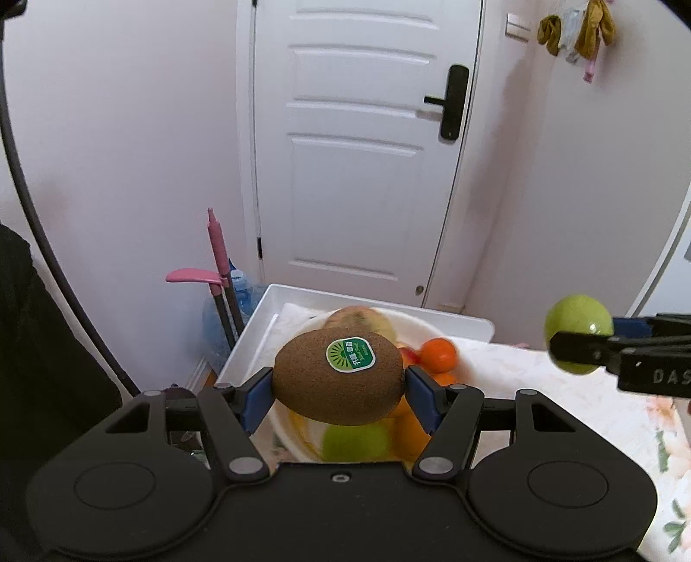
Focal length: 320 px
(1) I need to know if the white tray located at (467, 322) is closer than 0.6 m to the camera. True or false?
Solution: true
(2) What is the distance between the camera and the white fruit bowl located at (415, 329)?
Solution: It's 35.2 cm away.
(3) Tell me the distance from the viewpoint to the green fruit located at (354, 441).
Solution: I'd estimate 22.5 cm.
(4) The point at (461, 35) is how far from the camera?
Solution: I'd say 72.6 cm.
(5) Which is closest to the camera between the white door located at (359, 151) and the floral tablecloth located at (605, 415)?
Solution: That would be the floral tablecloth.
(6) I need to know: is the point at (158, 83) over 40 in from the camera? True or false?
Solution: false
